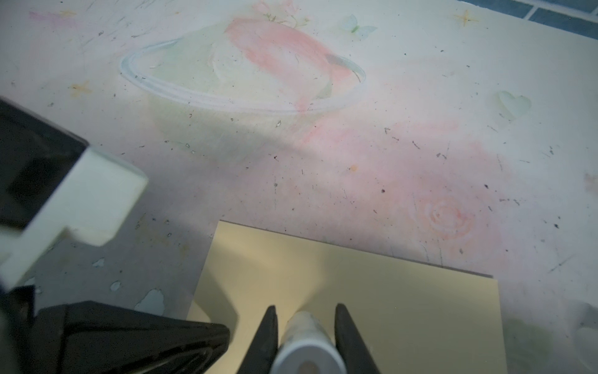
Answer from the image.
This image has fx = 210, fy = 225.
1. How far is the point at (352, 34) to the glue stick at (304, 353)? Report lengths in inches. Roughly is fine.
around 12 in
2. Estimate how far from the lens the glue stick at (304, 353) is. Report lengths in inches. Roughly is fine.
around 3 in
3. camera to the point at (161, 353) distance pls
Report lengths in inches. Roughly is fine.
around 4 in
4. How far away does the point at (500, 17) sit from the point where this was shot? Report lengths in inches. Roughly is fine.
around 11 in
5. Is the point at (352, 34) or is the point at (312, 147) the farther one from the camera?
the point at (352, 34)
